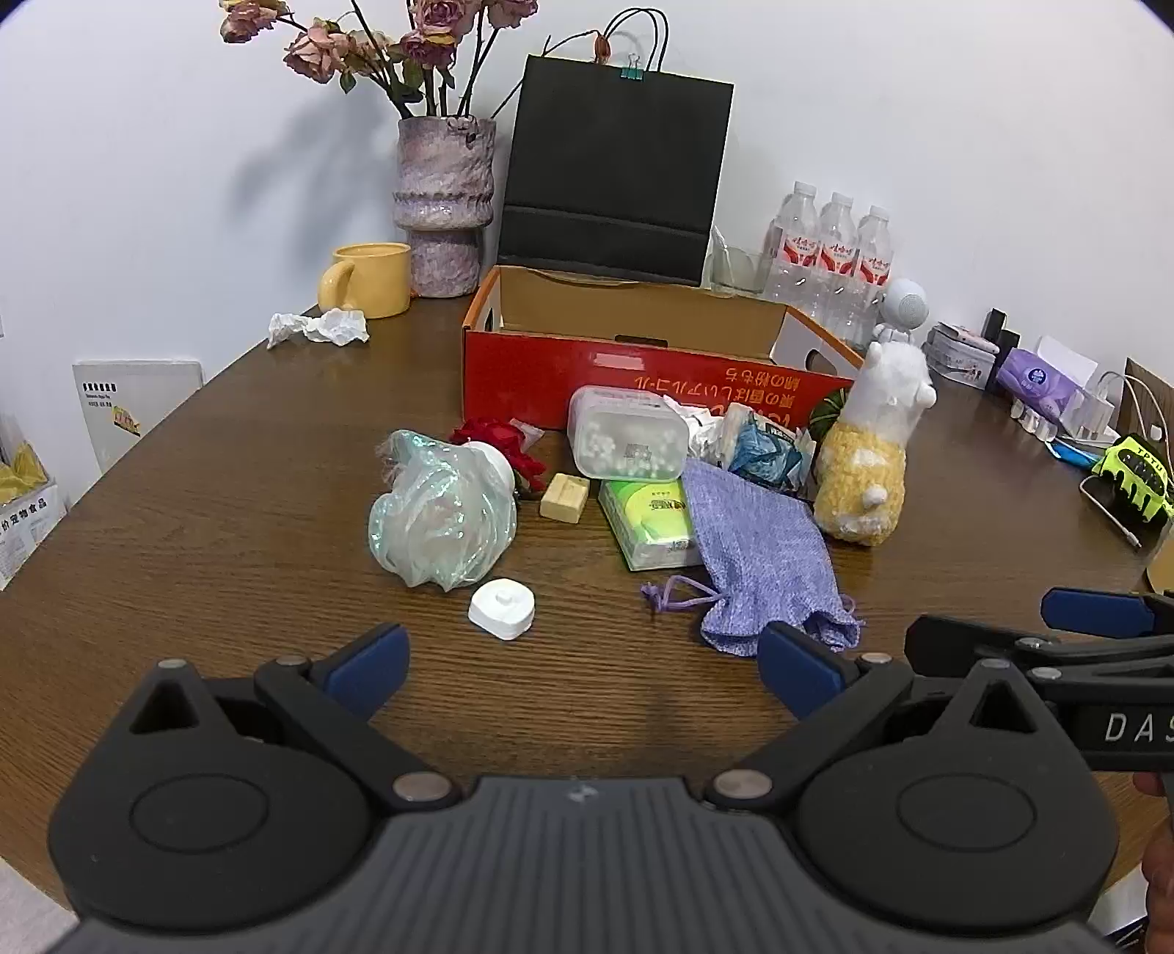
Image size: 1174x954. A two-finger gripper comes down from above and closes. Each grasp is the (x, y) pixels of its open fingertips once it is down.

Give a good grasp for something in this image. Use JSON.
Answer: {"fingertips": [[452, 658], [553, 579]]}

